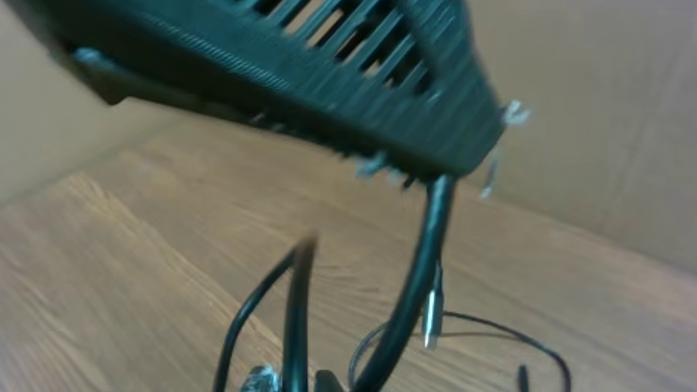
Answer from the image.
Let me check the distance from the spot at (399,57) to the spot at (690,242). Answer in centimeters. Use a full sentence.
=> From the spot at (399,57) to the spot at (690,242) it is 61.7 cm.
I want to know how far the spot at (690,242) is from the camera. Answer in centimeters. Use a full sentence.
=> The depth of the spot at (690,242) is 57.3 cm.
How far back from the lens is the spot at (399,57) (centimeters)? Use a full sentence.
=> The spot at (399,57) has a depth from the camera of 8.7 cm.
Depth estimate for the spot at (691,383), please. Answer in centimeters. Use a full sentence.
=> Measured from the camera, the spot at (691,383) is 46.5 cm away.
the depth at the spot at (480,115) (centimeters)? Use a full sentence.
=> In camera coordinates, the spot at (480,115) has a depth of 9.1 cm.
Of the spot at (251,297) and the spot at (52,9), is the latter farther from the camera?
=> Nope
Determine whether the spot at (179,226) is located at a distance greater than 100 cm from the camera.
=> Nope
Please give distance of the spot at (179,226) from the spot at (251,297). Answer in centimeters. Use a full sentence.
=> Between the spot at (179,226) and the spot at (251,297), the distance is 19.8 cm.
